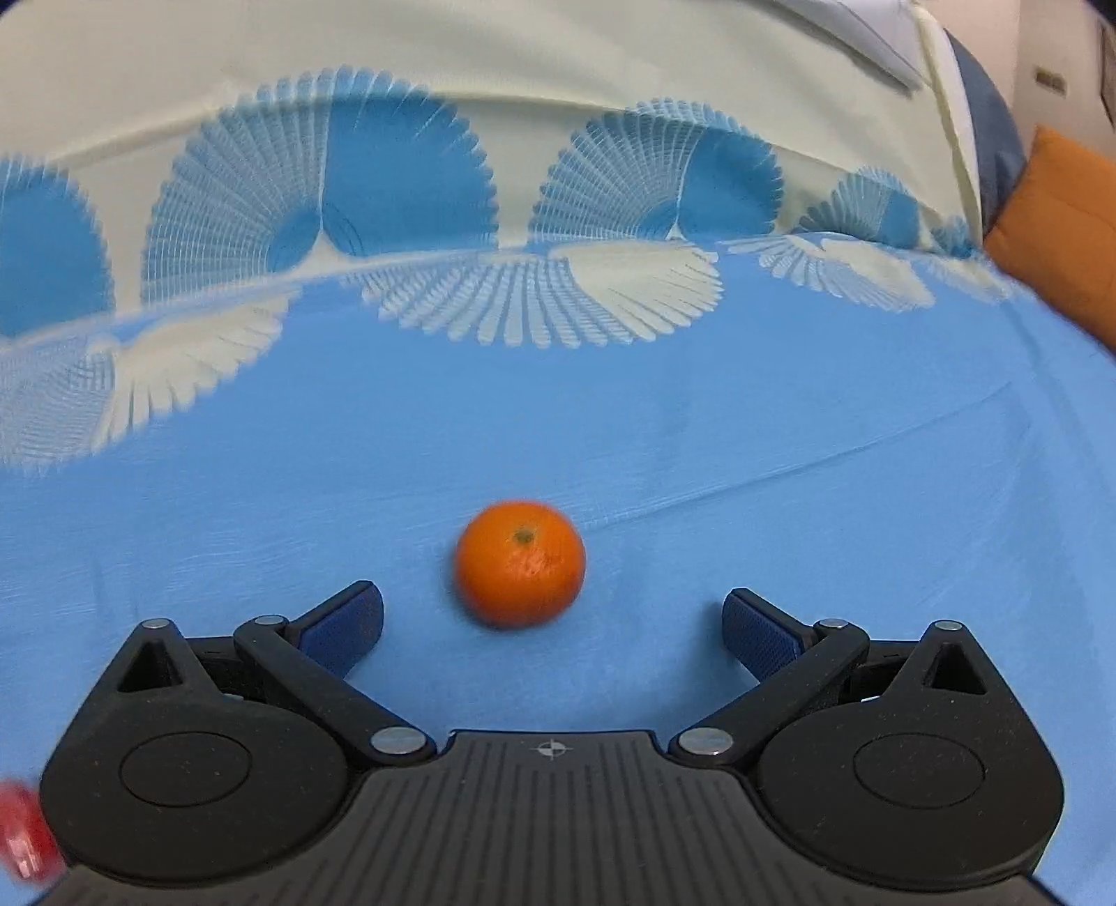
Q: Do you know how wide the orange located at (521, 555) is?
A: 3.5 cm
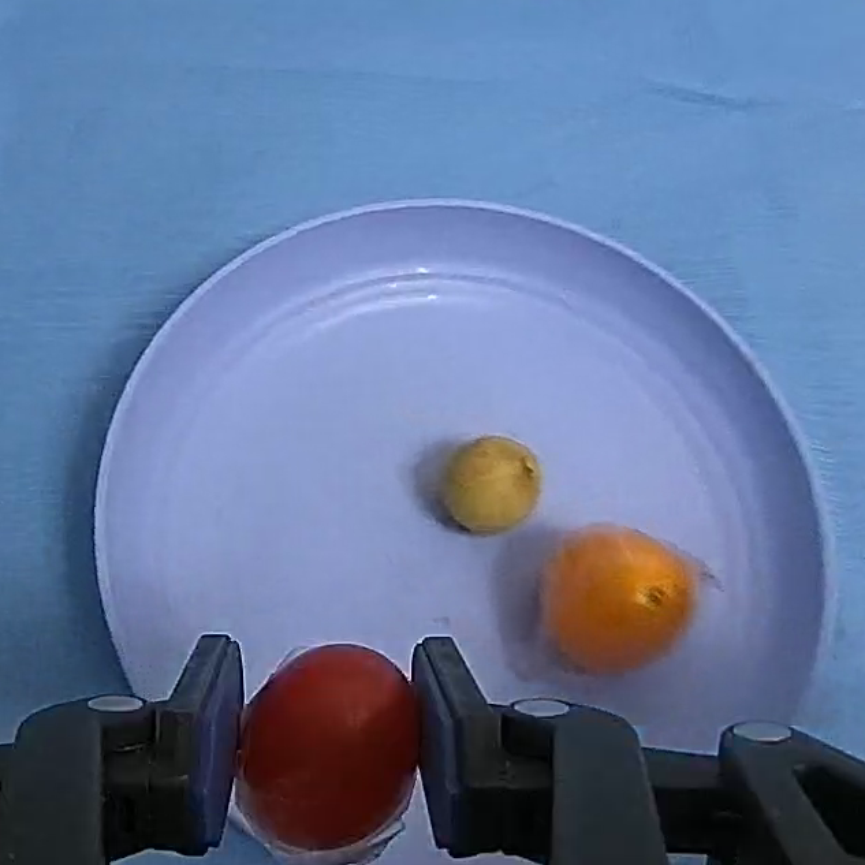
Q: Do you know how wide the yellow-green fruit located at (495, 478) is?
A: 2.5 cm
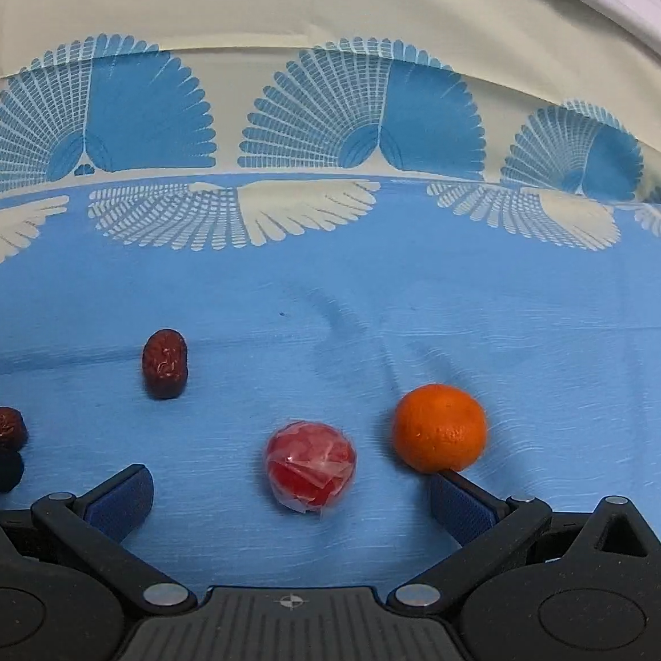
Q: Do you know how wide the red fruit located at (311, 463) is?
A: 3.0 cm
